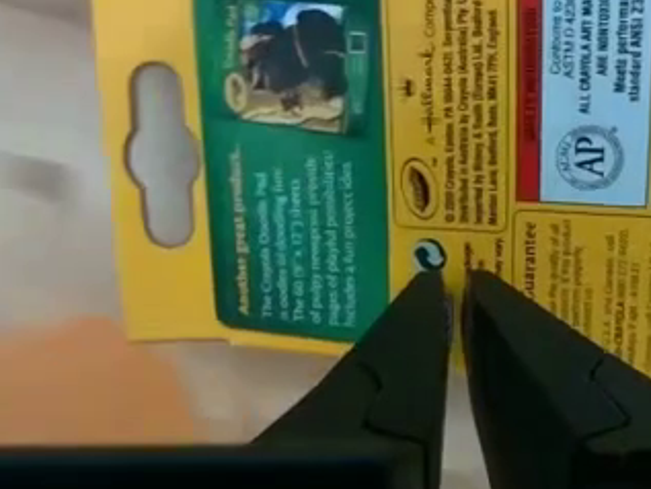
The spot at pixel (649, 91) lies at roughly 0.083 meters from the camera.
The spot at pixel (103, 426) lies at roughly 0.152 meters from the camera.
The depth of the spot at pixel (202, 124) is 0.114 meters.
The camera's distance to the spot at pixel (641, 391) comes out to 0.064 meters.
